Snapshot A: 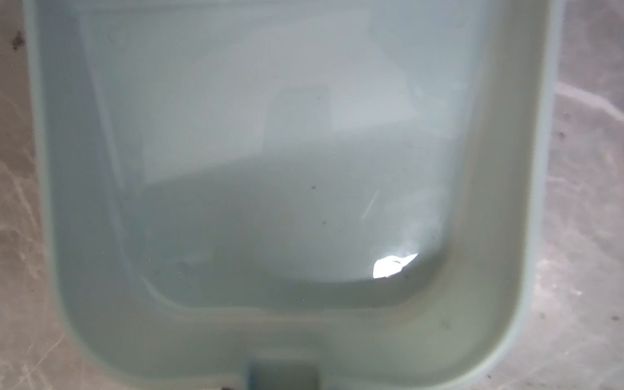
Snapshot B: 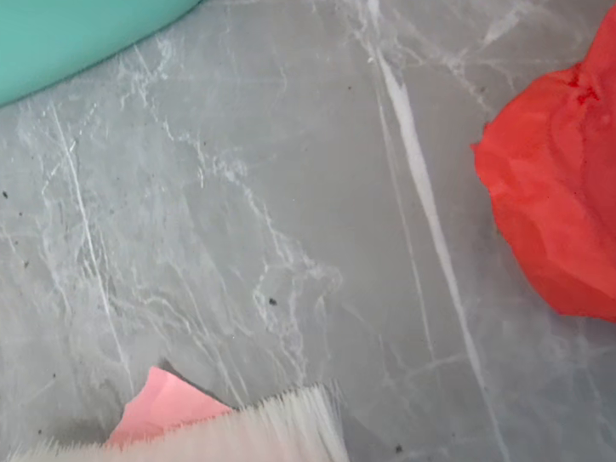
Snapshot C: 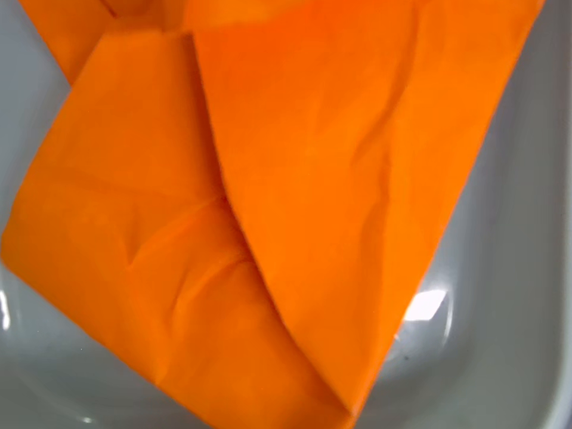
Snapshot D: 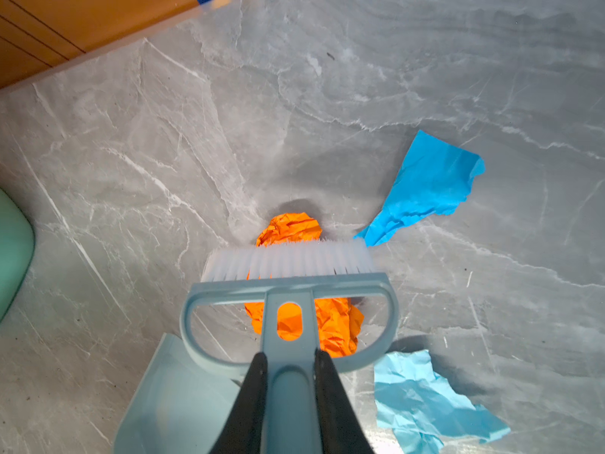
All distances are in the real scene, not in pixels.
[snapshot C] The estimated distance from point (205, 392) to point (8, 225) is six centimetres.
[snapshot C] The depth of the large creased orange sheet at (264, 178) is seven centimetres.
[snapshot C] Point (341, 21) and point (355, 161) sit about two centimetres from each other.
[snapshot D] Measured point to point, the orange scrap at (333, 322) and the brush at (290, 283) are nine centimetres apart.
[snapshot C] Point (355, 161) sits seven centimetres from the camera.
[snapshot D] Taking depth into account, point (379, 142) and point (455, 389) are nineteen centimetres apart.
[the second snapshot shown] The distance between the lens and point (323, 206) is twenty centimetres.
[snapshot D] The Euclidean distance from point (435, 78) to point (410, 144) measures five centimetres.
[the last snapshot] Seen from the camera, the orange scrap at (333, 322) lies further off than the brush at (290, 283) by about eight centimetres.
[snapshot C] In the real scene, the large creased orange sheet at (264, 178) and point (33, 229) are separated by five centimetres, point to point.
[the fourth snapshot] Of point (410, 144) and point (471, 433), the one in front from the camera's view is point (471, 433).
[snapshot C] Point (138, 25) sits eight centimetres from the camera.
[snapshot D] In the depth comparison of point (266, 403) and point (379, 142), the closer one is point (266, 403).
